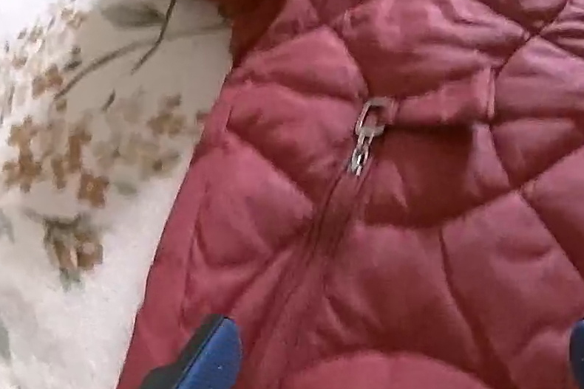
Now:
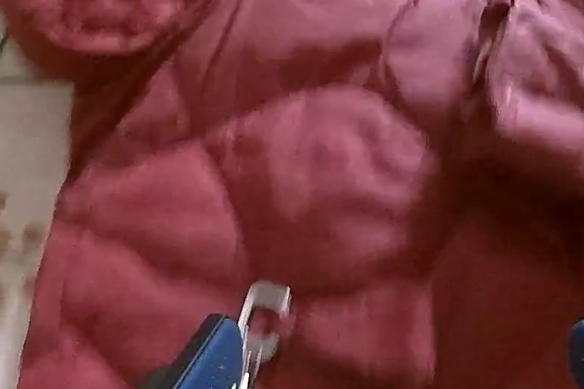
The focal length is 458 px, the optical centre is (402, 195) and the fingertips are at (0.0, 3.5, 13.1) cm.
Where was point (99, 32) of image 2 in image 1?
out of view
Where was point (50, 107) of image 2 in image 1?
[212, 40]
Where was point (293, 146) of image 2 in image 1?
[390, 13]
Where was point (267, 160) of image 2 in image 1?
[373, 24]
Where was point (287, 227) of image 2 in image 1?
[388, 54]
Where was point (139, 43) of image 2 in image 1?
out of view
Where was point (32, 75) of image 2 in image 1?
[193, 29]
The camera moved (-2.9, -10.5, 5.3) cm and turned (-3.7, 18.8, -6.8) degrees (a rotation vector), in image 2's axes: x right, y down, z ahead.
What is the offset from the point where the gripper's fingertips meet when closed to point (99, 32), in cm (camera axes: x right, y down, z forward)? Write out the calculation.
In image 1: out of view, so can't triangulate
Depth by eye ≈ 14.6 cm
Right of the camera ≈ -12.2 cm
Down from the camera ≈ -6.6 cm
Offset = (right, down, depth) - fingertips = (-12.2, -6.6, 14.6) - (0.0, 3.5, 13.1) = (-12.2, -10.1, 1.5) cm
Is that point where the fingertips would close? no
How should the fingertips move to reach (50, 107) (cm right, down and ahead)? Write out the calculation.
In image 1: (212, 40)
Lens distortion: significant, but it mostly cancels in the depth
Corrected for the turn = (212, 40) rotated by (3.7, -18.8, 6.8) degrees = (19, -71)
Shift in y = -71 - 107 = -178 px
Pixels from centre = -71 - 195 = -266 px
Depth = (focal length · move down - pixels from centre · move ahead) / shift = (458 · (-10.5) - (-266) · 5.3) / (-178) = (-4809 - (-1409.8)) / (-178) = -3399.2 / (-178) = 19.1 cm
Right of the camera ≈ -19.1 cm
Down from the camera ≈ -4.8 cm
Offset = (right, down, depth) - fingertips = (-19.1, -4.8, 19.1) - (0.0, 3.5, 13.1) = (-19.1, -8.3, 6.0) cm
Is that point where the fingertips would close? no
